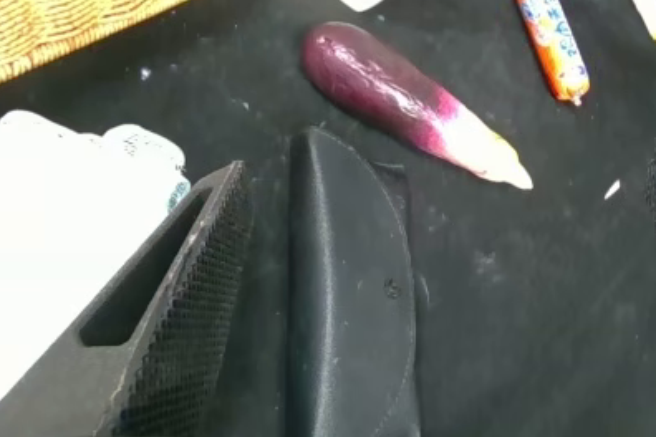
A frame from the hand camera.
breadth of the purple eggplant seen at (361, 75): 0.040 metres
longest extent of the purple eggplant seen at (361, 75): 0.176 metres
